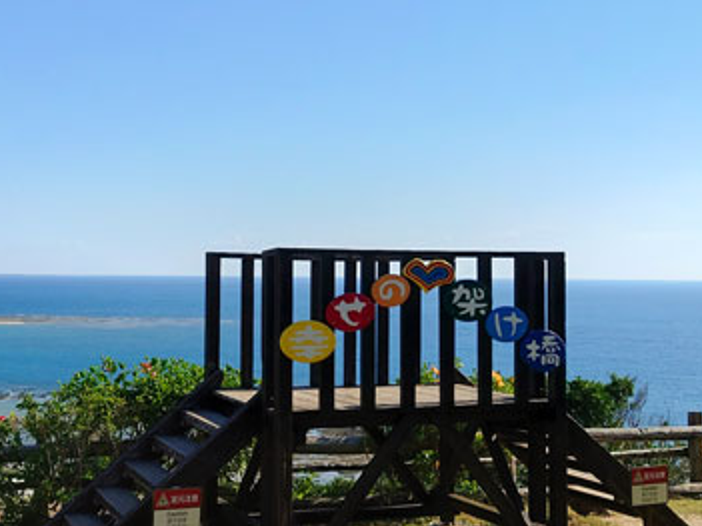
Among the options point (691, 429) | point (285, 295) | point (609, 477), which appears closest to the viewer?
point (285, 295)

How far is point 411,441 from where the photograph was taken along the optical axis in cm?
1038

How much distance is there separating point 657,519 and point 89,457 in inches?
227

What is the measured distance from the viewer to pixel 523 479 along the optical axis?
12525mm

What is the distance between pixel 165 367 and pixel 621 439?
5.97m

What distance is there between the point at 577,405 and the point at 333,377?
15.8 m

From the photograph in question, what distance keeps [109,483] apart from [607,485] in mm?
4818

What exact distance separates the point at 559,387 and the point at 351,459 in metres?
3.29

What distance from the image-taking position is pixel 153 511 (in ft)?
23.3

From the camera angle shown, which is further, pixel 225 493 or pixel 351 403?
pixel 225 493

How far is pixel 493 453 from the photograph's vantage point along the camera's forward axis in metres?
9.74

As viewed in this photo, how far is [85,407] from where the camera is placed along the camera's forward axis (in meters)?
9.73

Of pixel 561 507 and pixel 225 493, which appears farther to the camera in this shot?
pixel 225 493

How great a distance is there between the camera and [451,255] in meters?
8.41

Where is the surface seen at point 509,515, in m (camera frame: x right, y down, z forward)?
(1.46, 2.38, 8.91)

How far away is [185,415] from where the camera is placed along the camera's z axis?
357 inches

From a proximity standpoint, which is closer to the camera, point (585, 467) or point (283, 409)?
point (283, 409)

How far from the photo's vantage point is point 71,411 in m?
9.70

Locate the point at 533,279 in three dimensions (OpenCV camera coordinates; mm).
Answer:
(1655, 158, 8748)

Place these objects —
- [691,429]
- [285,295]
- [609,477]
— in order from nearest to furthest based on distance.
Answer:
[285,295] → [609,477] → [691,429]

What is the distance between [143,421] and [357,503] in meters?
2.96

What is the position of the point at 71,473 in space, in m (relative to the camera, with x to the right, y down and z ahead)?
(-2.98, 2.24, 9.62)

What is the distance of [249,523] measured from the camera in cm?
820
